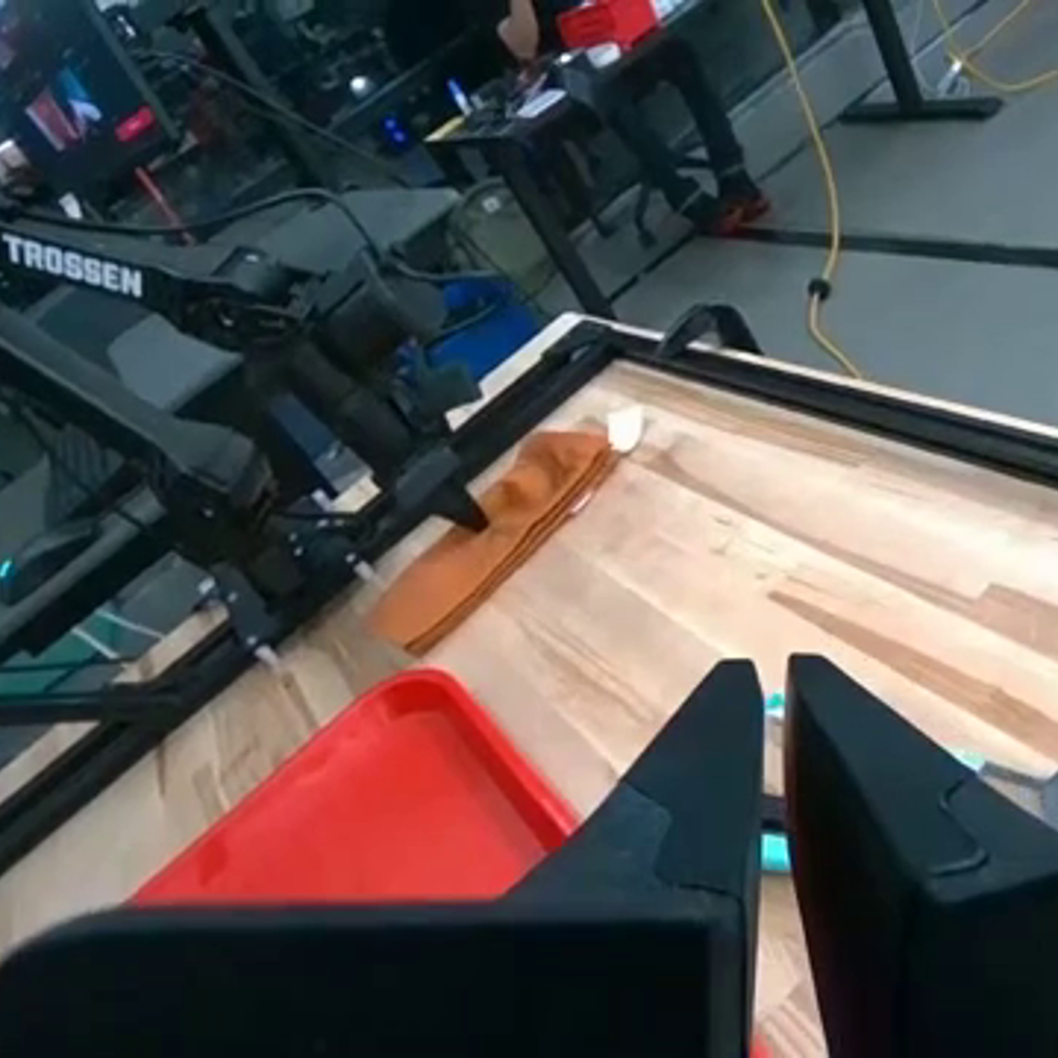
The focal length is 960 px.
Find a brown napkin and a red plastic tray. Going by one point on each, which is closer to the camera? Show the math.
Brown napkin: at (456, 574), depth ≈ 75.5 cm
Red plastic tray: at (404, 812), depth ≈ 58.5 cm
Depths: 58.5 < 75.5
Closer: red plastic tray
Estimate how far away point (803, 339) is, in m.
2.583
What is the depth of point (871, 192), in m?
3.082
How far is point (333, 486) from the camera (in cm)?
104.4
